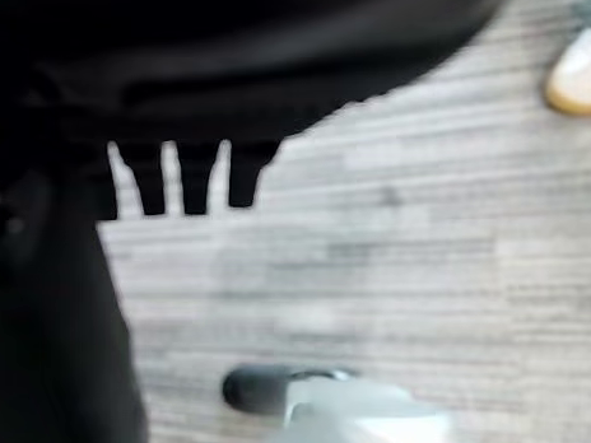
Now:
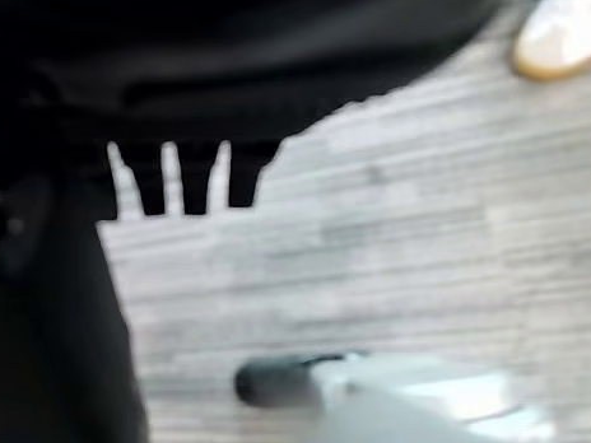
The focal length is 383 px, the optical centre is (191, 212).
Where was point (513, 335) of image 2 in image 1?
[508, 373]
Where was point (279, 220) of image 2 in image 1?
[285, 230]
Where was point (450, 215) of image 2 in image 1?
[459, 245]
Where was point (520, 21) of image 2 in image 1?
[558, 51]
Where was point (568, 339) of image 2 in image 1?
[563, 384]
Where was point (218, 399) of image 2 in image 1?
[204, 399]
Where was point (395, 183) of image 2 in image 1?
[408, 206]
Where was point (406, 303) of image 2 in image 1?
[403, 328]
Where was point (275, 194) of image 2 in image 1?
[284, 204]
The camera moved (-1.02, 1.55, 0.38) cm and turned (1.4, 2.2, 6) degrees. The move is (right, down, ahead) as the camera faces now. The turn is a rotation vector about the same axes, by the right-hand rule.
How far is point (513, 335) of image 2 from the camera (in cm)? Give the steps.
Same point in image 1: (508, 373)
Lens distortion: small
With the camera's turn undone = (508, 373) rotated by (-1.4, -2.2, -6) degrees = (502, 346)
Shift in x = 502 − 513 = -11 px
Pixels from centre = 502 − 191 = 311 px
Depth = (focal length × move right − pixels from centre × move ahead) / shift = (383 × (-1.02) − 311 × 0.38) / (-11) = (-390.66 − 118.18) / (-11) = -508.84 / (-11) = 46.3 cm
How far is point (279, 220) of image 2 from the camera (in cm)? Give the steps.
Same point in image 1: (285, 230)
Lens distortion: small
With the camera's turn undone = (285, 230) rotated by (-1.4, -2.2, -6) degrees = (272, 230)
Shift in y = 230 − 220 = 10 px
Pixels from centre = 230 − 212 = 18 px
Depth = (focal length × move down − pixels from centre × move ahead) / shift = (383 × 1.55 − 18 × 0.38) / 10 = (593.65 − 6.84) / 10 = 586.81 / 10 = 58.7 cm
